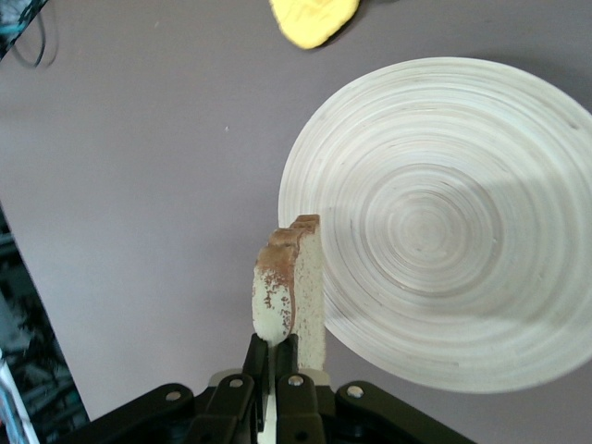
How much farther from the camera is the point at (201, 339) than the point at (334, 62)? Use centimeters. No need to be exact.
About 25 cm.
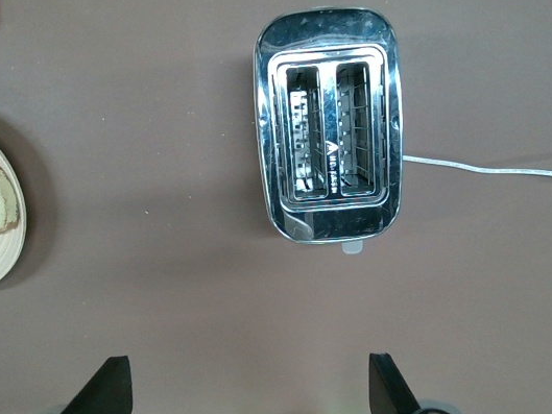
How much farther from the camera is the point at (321, 409) than the point at (413, 135)? Use centimeters. No need to be exact.
About 10 cm.
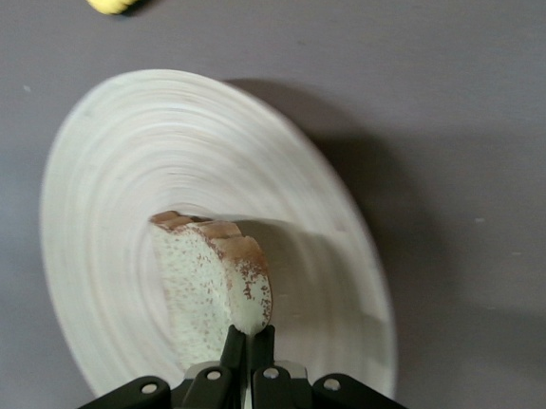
How much farther from the camera is the point at (380, 333) than the point at (232, 395)? Use centimeters. No need to be exact.
About 6 cm.
